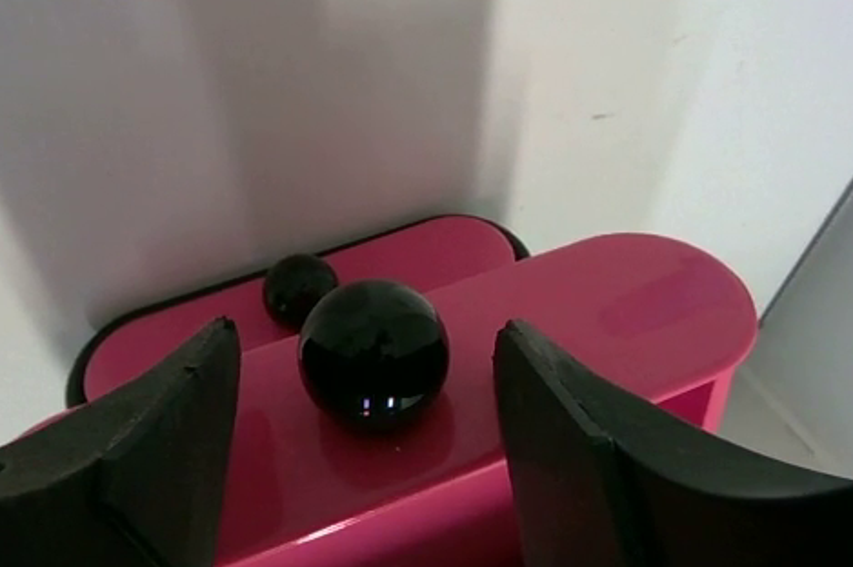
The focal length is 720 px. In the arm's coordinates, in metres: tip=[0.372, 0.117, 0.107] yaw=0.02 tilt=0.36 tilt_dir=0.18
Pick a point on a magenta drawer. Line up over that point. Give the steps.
Magenta drawer: at (641, 311)
Going straight down, the gripper lands at: (367, 332)
Gap right in the picture ≈ 0.064 m
Gap up in the picture ≈ -0.010 m, after correcting for the viewing angle (in raw pixels, the point is above the landing spot)
Picture right, in the arm's axes = (cos(yaw), sin(yaw)) = (cos(0.02), sin(0.02)) = (1.000, 0.020)
Picture up, in the arm's axes = (-sin(yaw), cos(yaw)) = (-0.020, 1.000)
Move = gap right · picture right + gap up · picture up = 0.064 · (1.000, 0.020) + (-0.010) · (-0.020, 1.000) = (0.064, -0.009) m
Target = tip + move = (0.372, 0.117) + (0.064, -0.009) = (0.436, 0.108) m
Length of the move = √(0.064² + (-0.009)²) = 0.065 m
Lined up to begin with (within 0.02 m)? 0.065 ≥ 0.02, so no
